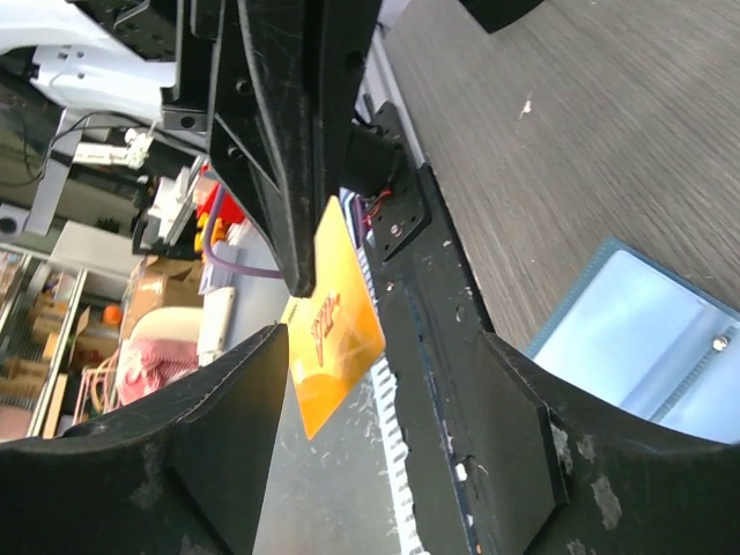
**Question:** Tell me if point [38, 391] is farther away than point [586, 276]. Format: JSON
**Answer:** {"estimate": true}

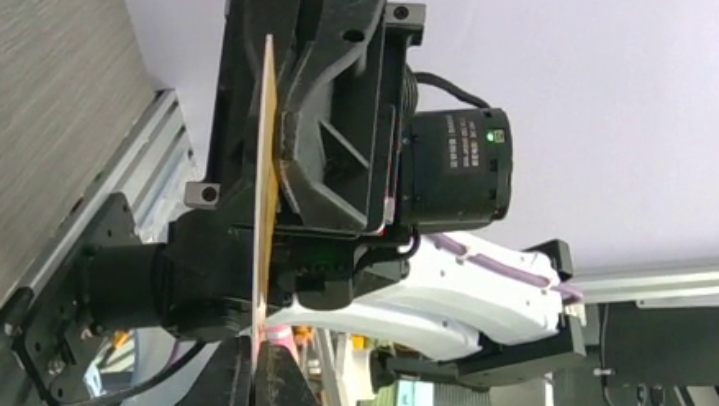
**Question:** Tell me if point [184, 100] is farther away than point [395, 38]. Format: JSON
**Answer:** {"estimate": true}

